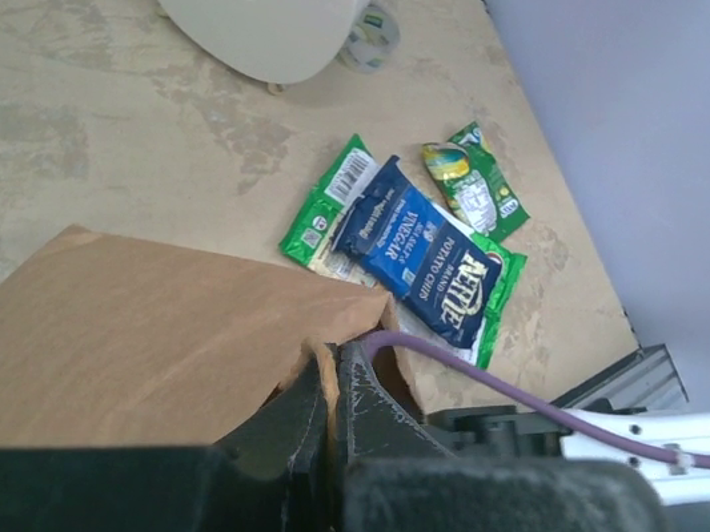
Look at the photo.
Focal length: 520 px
the spot at pixel <522, 387> depth: 0.68 metres
the spot at pixel <621, 188> camera distance: 0.85 metres
the spot at pixel <708, 322> distance from viewpoint: 0.78 metres
camera range to the spot at pixel <496, 237>: 0.74 metres
lens-to-spot at pixel <508, 299> distance: 0.72 metres
